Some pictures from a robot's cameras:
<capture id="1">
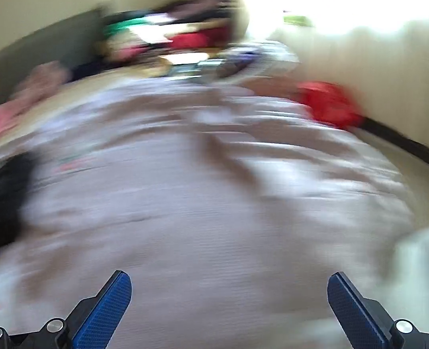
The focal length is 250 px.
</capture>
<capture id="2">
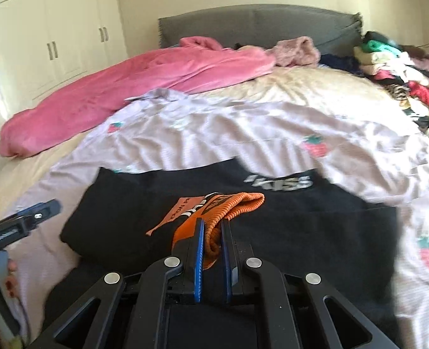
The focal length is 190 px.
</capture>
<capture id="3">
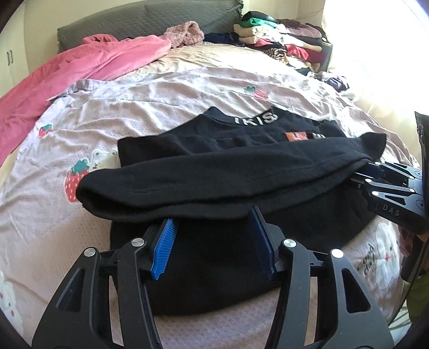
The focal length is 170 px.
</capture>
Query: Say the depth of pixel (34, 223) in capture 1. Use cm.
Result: That's 21.9 centimeters.
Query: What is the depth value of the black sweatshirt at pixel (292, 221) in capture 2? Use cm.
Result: It's 21.6 centimeters away.
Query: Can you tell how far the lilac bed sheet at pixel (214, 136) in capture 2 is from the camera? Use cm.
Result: Depth: 39.0 centimeters.
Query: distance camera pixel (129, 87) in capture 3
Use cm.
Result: Its depth is about 33.7 centimeters.
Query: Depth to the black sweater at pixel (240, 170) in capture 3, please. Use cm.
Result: Approximately 13.7 centimeters.
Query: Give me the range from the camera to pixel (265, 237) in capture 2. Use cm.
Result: The depth is 20.5 centimeters.
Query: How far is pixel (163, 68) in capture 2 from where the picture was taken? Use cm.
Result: I'd say 73.9 centimeters.
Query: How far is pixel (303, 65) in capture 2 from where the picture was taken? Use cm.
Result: I'd estimate 120.6 centimeters.
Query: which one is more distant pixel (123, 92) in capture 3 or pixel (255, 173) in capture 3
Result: Pixel (123, 92) in capture 3 is further.
